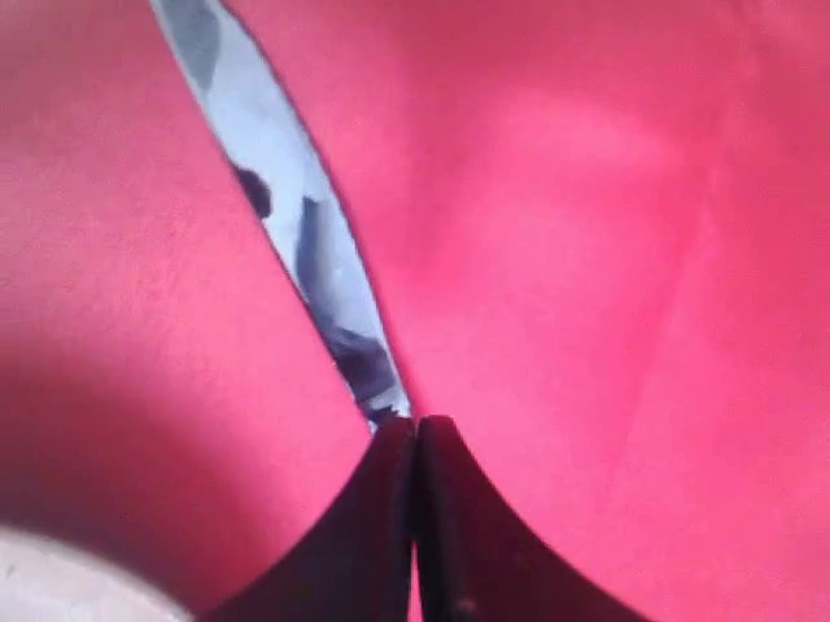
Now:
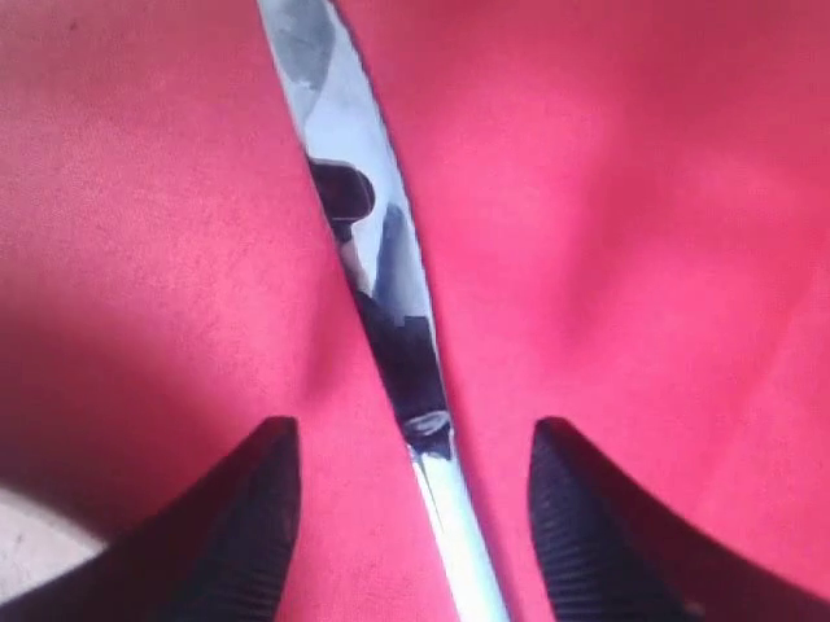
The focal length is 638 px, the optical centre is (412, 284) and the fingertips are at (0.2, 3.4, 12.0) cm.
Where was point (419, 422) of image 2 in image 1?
[376, 400]
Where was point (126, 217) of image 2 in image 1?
[62, 247]
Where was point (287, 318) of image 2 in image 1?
[237, 323]
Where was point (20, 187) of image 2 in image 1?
out of view
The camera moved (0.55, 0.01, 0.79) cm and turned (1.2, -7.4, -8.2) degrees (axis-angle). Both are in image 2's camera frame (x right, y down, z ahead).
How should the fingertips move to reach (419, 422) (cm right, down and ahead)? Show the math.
Match in image 1: (376, 400)
Lens distortion: small
Corrected for the turn = (376, 400) rotated by (-1.2, 7.4, 8.2) degrees = (441, 413)
Disparity in x = 441 - 419 = 22 px
Pixels from centre = 441 - 412 = 29 px
Depth = (focal length · move right - pixels from centre · move ahead) / disparity = (638 · 0.55 - 29 · 0.79) / 22 = (350.9 - 22.91) / 22 = 327.99 / 22 = 14.9 cm
Right of the camera = (x - centre x) · depth / focal length = (419 - 412) · 14.9 / 638 = 0.2 cm
Down from the camera = (y - centre y) · depth / focal length = (422 - 284) · 14.9 / 638 = 3.2 cm
Offset = (right, down, depth) - fingertips = (0.2, 3.2, 14.9) - (0.2, 3.4, 12.0) = (0.0, -0.2, 2.9) cm
Between the fingers? no
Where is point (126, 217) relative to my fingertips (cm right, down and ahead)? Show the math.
Match in image 1: (62, 247)
Lens distortion: small
Corrected for the turn = (62, 247) rotated by (-1.2, 7.4, 8.2) degrees = (170, 221)
Disparity in x = 170 - 126 = 44 px
Pixels from centre = 170 - 412 = -242 px
Depth = (focal length · move right - pixels from centre · move ahead) / disparity = (638 · 0.55 - (-242) · 0.79) / 44 = (350.9 - (-191.18)) / 44 = 542.08 / 44 = 12.3 cm
Right of the camera = (x - centre x) · depth / focal length = (126 - 412) · 12.3 / 638 = -5.5 cm
Down from the camera = (y - centre y) · depth / focal length = (217 - 284) · 12.3 / 638 = -1.3 cm
Offset = (right, down, depth) - fingertips = (-5.5, -1.3, 12.3) - (0.2, 3.4, 12.0) = (-5.7, -4.7, 0.3) cm
Between the fingers? no
